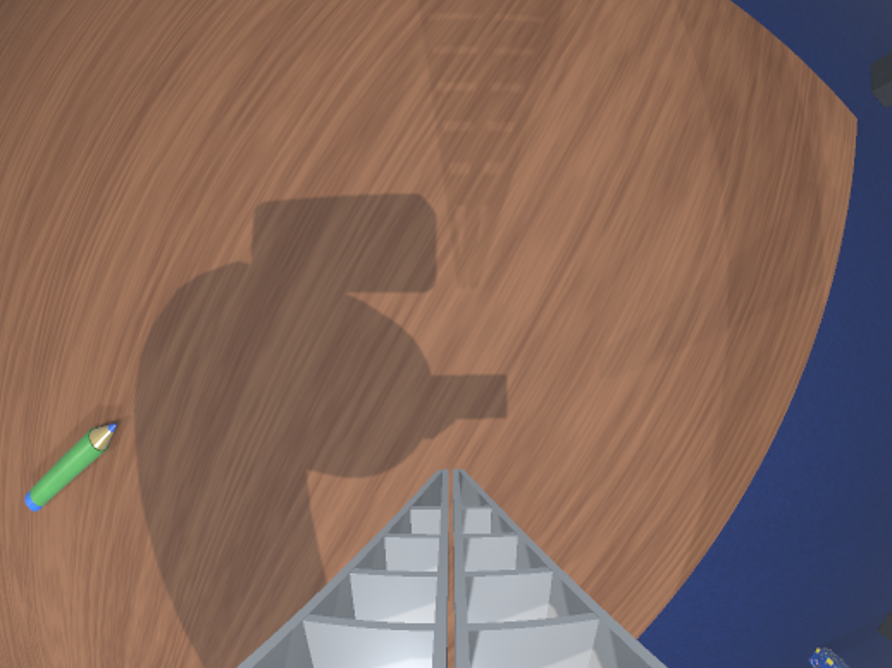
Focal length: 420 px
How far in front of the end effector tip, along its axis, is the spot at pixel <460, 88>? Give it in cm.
around 5.8 cm

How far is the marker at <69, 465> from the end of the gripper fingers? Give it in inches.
around 9.6 in

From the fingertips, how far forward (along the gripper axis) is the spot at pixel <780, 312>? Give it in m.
around 0.059 m

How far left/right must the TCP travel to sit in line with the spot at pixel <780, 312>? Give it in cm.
18.9 cm to the right

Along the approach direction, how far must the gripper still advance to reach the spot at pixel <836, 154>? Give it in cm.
around 5.8 cm

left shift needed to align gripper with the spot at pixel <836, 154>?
no

